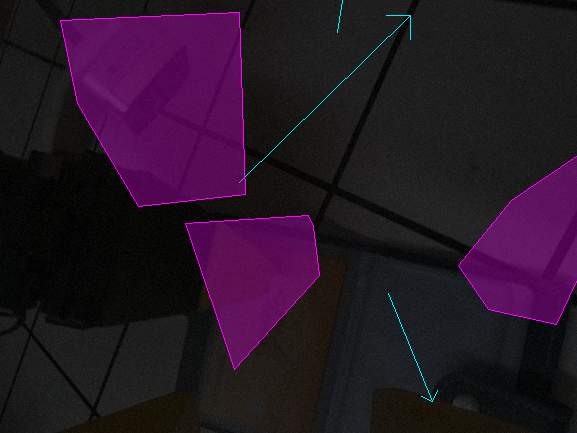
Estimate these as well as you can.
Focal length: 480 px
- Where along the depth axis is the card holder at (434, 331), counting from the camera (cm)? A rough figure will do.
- Maybe 19 centimeters.
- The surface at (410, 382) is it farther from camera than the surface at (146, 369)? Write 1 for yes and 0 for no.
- 0
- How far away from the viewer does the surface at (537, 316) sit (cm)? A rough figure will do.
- The depth is 17 centimeters.
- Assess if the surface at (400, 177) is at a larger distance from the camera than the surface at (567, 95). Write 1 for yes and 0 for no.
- 1
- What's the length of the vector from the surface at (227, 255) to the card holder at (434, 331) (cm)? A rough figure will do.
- About 9 centimeters, straight-line.
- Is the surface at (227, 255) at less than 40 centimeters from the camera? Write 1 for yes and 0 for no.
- 1
